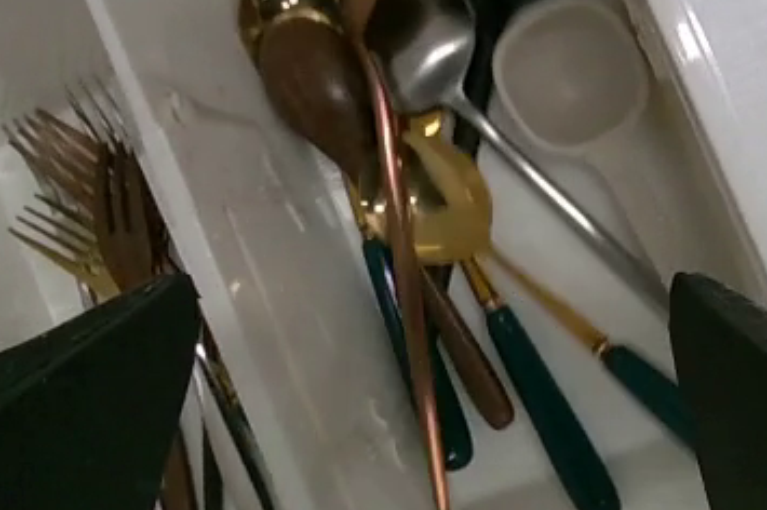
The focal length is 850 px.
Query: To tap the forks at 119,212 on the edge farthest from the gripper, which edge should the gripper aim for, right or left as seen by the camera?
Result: left
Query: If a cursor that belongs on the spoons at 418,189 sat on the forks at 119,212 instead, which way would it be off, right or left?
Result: left
